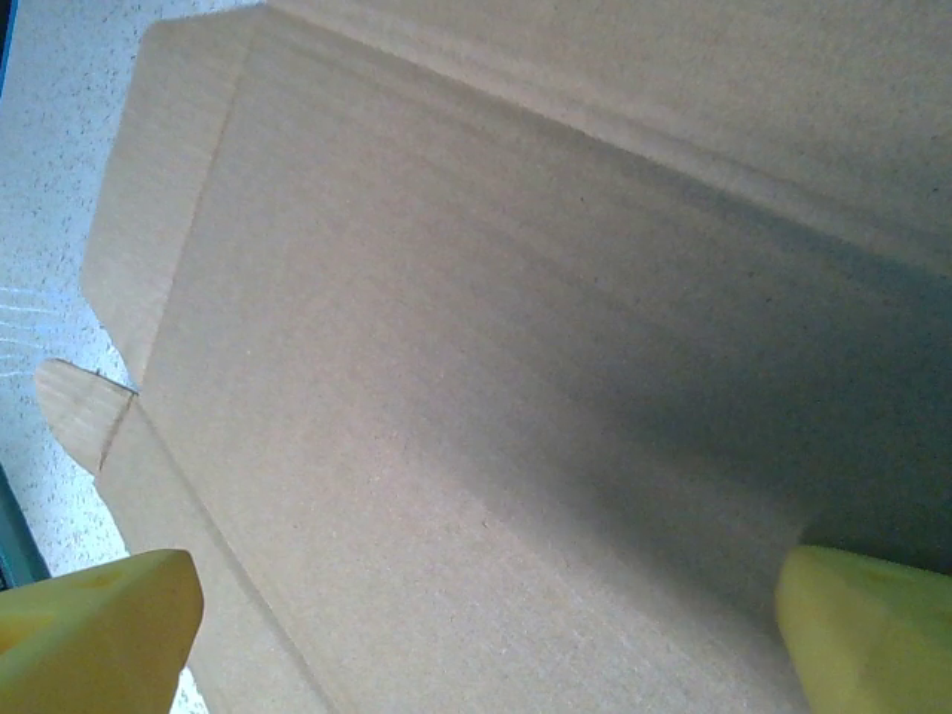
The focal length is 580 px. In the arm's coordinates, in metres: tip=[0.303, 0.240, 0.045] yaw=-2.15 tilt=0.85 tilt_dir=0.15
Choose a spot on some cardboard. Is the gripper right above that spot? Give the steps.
Cardboard: pixel (510, 368)
Where the gripper would land: (590, 546)
Offset right in the picture ≈ -0.019 m
Offset up in the picture ≈ 0.039 m
Picture right, in the arm's axes = (cos(yaw), sin(yaw)) = (cos(-2.15), sin(-2.15)) = (-0.547, -0.837)
Picture up, in the arm's axes = (-sin(yaw), cos(yaw)) = (0.837, -0.547)
Move = offset right × picture right + offset up × picture up = -0.019 × (-0.547, -0.837) + 0.039 × (0.837, -0.547) = (0.043, -0.005) m
Goal = tip + move = (0.303, 0.240) + (0.043, -0.005) = (0.346, 0.235) m
Length of the move = √(0.043² + (-0.005)²) = 0.043 m
Lined up (within 0.02 m)? 0.043 ≥ 0.02, so no
